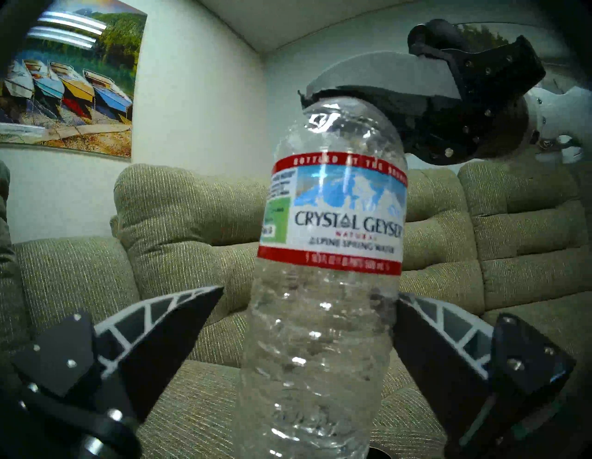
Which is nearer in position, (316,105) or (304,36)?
(316,105)

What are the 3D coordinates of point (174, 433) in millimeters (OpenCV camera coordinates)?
(-149, 254, 222)

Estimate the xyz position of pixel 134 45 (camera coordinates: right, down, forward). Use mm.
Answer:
(-740, -839, 811)

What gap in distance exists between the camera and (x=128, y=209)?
1.814 ft

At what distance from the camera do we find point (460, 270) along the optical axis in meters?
0.83

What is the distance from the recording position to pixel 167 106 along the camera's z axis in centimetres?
100.2

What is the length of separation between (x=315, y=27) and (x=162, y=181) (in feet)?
6.05

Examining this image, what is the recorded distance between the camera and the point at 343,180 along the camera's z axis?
0.273ft

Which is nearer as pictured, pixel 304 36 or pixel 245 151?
pixel 245 151

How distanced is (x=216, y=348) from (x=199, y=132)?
1.09 metres

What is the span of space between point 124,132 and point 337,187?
3.567ft

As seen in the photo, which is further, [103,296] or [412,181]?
[412,181]

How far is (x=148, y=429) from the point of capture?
223 mm

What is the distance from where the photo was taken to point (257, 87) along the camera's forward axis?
1.72 meters

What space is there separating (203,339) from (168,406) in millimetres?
245

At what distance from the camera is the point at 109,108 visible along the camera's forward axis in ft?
2.46

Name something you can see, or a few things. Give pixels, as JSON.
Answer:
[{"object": "crinkly clear plastic bottle", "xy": [323, 289]}]

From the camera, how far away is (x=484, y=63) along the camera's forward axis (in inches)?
3.83
